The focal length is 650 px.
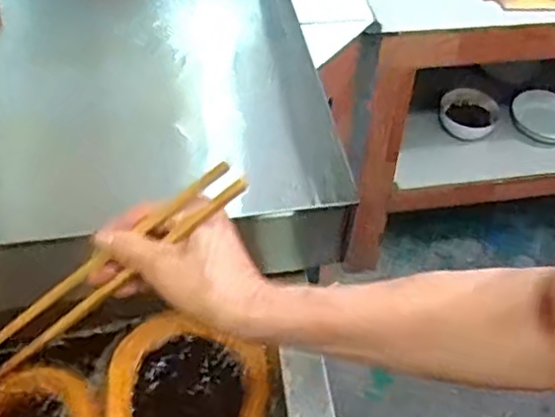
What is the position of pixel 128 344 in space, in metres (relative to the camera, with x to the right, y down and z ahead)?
(-0.148, 0.136, 0.690)

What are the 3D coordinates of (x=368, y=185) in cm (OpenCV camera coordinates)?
(22.5, -5.7, 155.9)

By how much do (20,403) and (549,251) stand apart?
1490mm

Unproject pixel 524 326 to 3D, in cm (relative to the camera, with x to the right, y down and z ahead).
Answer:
(15.3, 7.3, 39.2)

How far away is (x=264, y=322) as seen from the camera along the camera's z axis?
0.423 meters

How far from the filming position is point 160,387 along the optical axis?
2.248 ft

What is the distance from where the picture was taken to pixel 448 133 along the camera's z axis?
4.914ft

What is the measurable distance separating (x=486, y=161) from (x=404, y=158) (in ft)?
0.751

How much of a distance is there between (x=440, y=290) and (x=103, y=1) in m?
1.612

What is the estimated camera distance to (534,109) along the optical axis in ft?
5.150

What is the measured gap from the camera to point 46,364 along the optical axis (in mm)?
714

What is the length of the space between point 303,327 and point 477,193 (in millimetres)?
1202

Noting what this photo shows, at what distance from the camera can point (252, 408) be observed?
656 millimetres

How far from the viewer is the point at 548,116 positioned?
156.9cm

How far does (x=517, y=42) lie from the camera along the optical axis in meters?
1.180

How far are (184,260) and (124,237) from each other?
0.047 m

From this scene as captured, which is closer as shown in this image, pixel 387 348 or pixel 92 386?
pixel 387 348

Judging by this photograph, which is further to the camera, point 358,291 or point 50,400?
point 50,400

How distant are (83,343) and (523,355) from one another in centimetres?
48.9

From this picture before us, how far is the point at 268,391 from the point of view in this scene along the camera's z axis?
662 millimetres
